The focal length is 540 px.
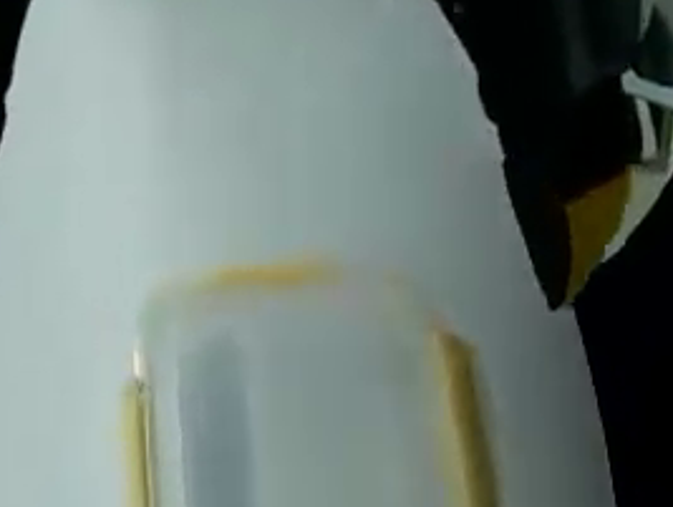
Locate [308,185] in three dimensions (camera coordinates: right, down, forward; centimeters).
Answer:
(-1.8, -4.7, 36.7)

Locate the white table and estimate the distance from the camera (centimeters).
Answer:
(46, 69), 43.1 centimeters

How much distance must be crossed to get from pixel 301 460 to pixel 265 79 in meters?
0.30

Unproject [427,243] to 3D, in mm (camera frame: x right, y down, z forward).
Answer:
(60, -8, 349)

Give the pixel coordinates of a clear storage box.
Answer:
(298, 498)

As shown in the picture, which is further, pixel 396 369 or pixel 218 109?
pixel 218 109

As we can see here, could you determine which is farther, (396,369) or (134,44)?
(134,44)

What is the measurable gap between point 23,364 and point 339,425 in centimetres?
20.1

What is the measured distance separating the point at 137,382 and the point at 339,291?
0.436 ft

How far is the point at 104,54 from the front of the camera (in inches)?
17.31

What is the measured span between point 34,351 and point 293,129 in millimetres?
241

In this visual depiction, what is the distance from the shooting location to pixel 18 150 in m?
0.38

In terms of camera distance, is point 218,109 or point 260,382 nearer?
point 260,382

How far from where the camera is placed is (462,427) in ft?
0.95

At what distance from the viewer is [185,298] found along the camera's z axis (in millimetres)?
318

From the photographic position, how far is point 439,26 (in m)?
0.48

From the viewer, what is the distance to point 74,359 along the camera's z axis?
0.29 metres

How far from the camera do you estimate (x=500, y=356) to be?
0.31 m

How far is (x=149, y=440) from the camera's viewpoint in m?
0.27
